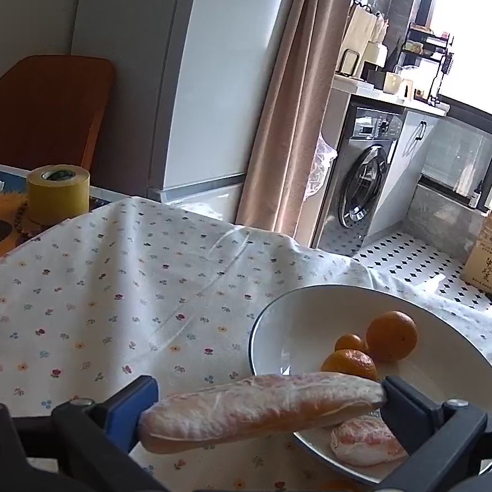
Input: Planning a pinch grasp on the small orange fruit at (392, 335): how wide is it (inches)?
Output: 1.8 in
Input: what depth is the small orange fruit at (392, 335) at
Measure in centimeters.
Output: 32.4 cm
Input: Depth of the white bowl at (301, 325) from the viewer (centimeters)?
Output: 32.7 cm
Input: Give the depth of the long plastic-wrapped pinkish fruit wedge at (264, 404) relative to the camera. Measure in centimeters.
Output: 12.3 cm
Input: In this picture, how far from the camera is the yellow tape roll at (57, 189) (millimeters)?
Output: 403 mm
